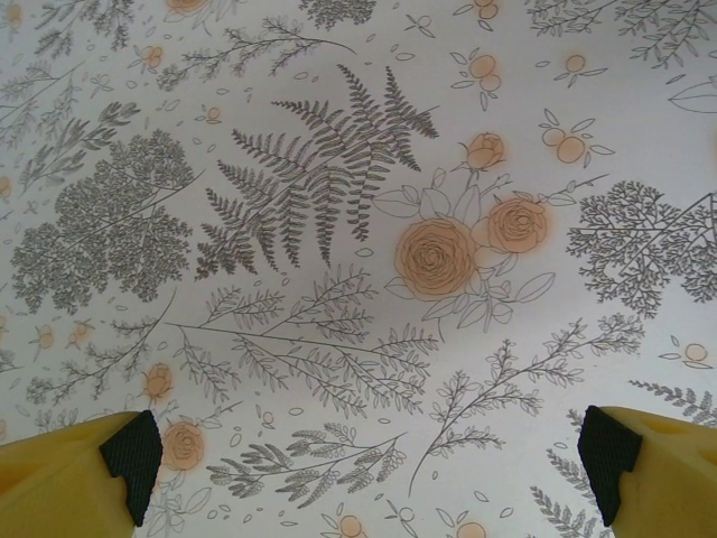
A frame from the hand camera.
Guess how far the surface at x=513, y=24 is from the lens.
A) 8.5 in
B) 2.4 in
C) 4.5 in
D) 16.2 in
A) 8.5 in
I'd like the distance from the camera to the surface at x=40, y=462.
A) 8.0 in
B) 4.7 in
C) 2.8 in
C) 2.8 in
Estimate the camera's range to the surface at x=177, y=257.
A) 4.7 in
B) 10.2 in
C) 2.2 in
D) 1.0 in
B) 10.2 in
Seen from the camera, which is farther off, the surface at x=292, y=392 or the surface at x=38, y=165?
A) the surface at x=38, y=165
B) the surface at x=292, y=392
A) the surface at x=38, y=165
